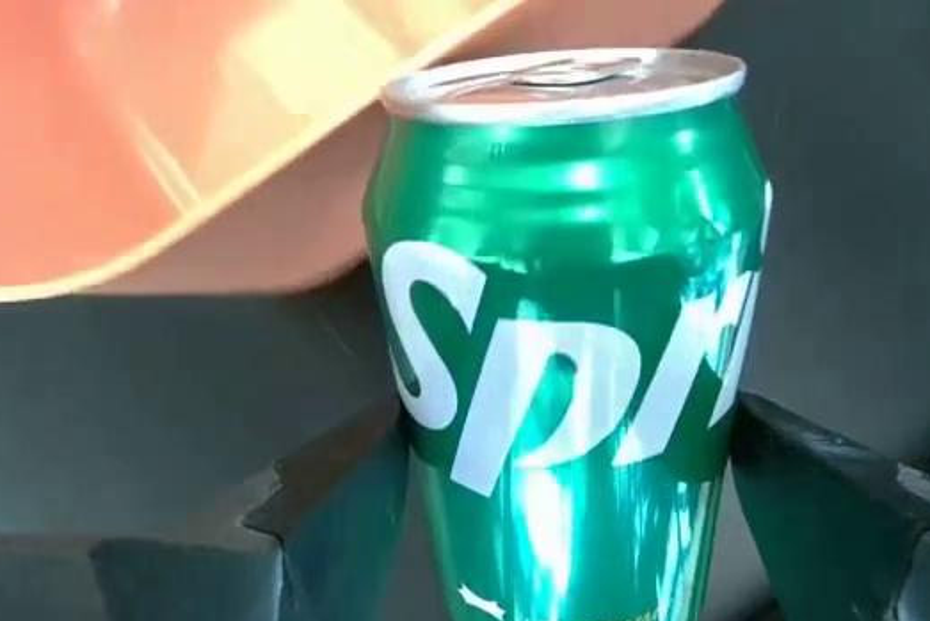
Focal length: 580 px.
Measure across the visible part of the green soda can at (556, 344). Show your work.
True span: about 5.3 cm
Edge pixels: (390, 344), (745, 344)
Span in pixels = 745 - 390 = 355 px
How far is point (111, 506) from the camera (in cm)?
21.8
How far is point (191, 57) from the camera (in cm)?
22.1
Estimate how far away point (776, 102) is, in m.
0.239
